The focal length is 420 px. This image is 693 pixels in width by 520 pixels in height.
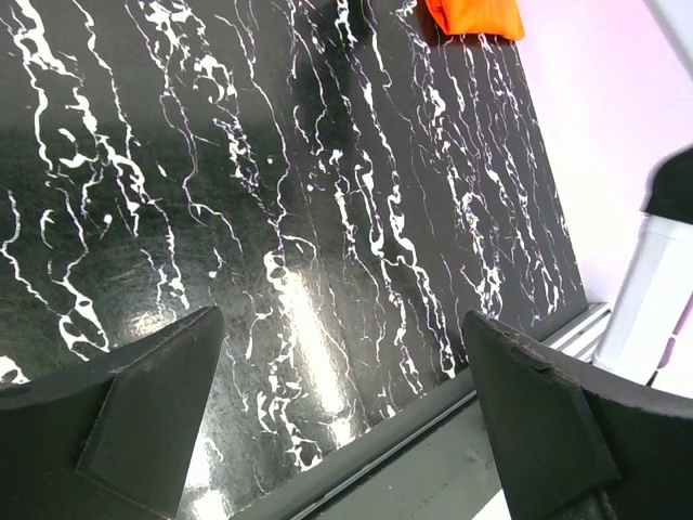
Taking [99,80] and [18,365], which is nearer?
[18,365]

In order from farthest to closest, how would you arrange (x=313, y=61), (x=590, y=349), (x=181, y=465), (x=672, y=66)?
(x=590, y=349) → (x=672, y=66) → (x=313, y=61) → (x=181, y=465)

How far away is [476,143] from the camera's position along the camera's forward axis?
616 millimetres

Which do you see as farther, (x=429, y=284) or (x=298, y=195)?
(x=429, y=284)

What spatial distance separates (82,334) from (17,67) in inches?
7.78

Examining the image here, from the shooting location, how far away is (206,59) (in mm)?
388

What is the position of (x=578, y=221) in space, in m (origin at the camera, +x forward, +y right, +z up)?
(0.768, 0.423, 0.078)

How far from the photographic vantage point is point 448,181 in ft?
1.859

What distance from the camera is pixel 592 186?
2.448 ft

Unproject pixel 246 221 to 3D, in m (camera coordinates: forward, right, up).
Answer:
(0.387, -0.093, 0.039)

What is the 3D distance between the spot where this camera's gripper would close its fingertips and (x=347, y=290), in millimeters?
294

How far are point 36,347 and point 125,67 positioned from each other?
0.750 feet

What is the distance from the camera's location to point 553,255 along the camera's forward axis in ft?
2.294

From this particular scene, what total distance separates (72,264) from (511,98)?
2.205 ft

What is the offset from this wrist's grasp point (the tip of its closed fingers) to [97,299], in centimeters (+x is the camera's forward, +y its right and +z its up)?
(16.1, -18.3, -0.7)

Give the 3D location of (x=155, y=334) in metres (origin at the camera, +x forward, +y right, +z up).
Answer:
(0.111, -0.051, -0.019)

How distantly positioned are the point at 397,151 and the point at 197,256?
28.1cm

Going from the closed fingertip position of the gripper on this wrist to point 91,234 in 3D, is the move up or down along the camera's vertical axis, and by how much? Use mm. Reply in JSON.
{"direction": "up", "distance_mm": 41}

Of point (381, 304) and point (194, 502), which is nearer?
point (194, 502)

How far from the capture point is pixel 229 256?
1.226 feet

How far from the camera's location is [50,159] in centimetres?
30.5

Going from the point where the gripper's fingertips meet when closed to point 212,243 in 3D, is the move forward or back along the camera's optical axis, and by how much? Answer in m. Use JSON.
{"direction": "forward", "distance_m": 0.218}

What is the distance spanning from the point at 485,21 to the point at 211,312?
0.679m

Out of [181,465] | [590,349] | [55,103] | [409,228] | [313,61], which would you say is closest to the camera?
[181,465]

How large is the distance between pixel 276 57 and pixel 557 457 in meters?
0.446

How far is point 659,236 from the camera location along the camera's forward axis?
396mm

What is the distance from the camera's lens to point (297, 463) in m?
0.383
